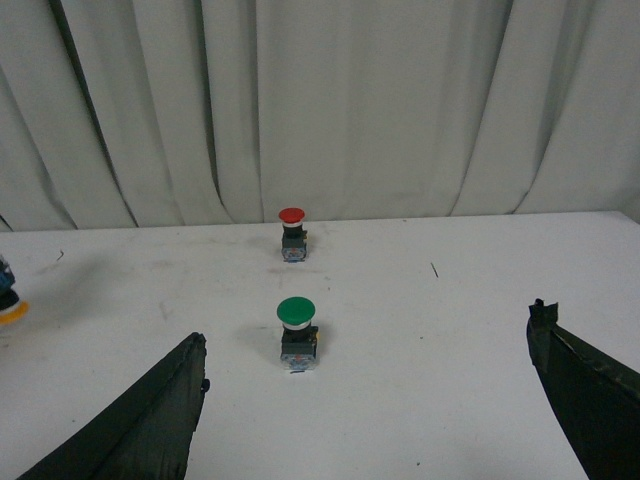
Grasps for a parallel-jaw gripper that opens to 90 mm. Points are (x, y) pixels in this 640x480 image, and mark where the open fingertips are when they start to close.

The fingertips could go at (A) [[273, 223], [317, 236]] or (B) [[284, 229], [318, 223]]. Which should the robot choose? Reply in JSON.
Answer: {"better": "A", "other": "finger_hits_object"}

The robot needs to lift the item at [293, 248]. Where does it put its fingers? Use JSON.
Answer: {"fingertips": [[275, 235], [309, 227]]}

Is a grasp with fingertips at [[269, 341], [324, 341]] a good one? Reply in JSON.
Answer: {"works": true}

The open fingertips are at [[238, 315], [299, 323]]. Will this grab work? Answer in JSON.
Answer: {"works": false, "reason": "finger_hits_object"}

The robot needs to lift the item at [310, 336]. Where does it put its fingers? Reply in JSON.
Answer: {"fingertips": [[269, 330], [326, 331]]}

